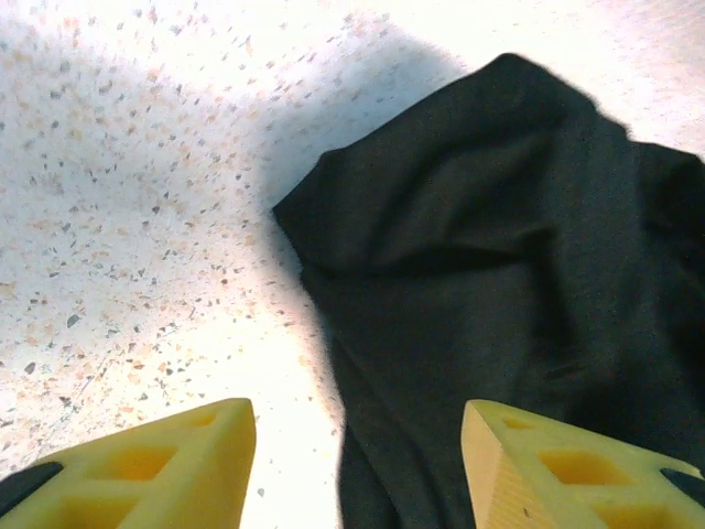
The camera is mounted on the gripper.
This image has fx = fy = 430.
Question: From the camera, how far is the spot at (438, 305)? In centimetres, please.
Answer: 17.0 cm

Question: Checking: how far is the spot at (30, 175) from my camera right now? In centimetres, please.
Answer: 14.7 cm

Question: how far away is the spot at (125, 149) from the spot at (432, 371)
In centimetres, please.
Answer: 14.6 cm

Question: Roughly how far is the spot at (438, 305) from the spot at (122, 373) in the actual scene? In centimetres, please.
Answer: 12.0 cm

Question: Compute the depth of the spot at (268, 499) in camera coordinates. In centimetres, please.
Answer: 17.1 cm

